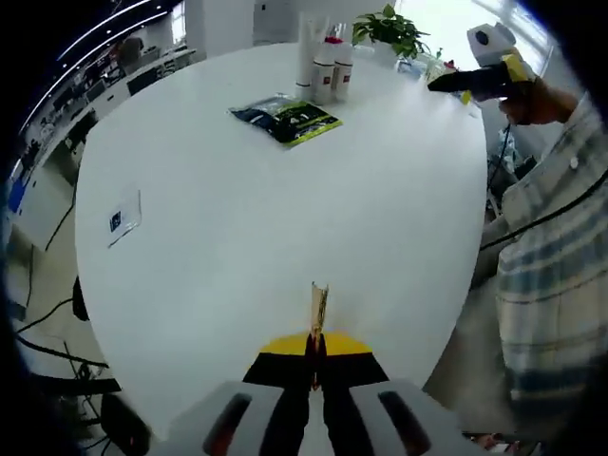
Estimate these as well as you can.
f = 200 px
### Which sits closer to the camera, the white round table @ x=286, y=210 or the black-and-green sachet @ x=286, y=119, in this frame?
white round table

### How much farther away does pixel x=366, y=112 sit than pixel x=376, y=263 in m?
0.130

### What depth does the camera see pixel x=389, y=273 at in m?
0.172

